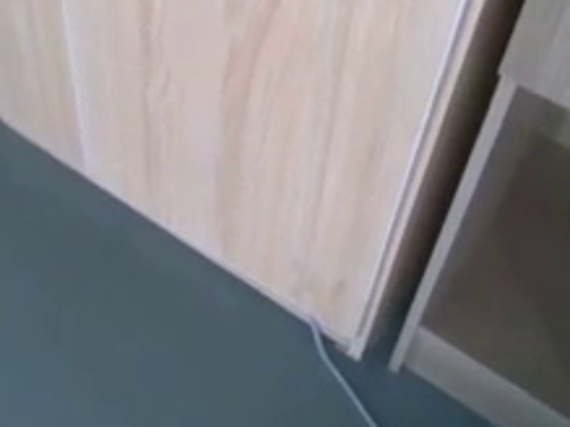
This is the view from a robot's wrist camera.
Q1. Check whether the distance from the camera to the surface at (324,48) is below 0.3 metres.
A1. No.

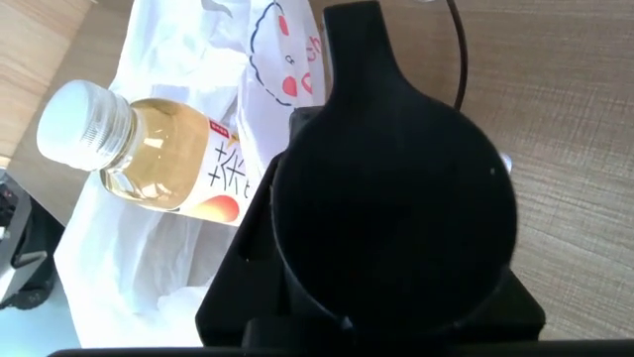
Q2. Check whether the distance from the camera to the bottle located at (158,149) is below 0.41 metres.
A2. Yes.

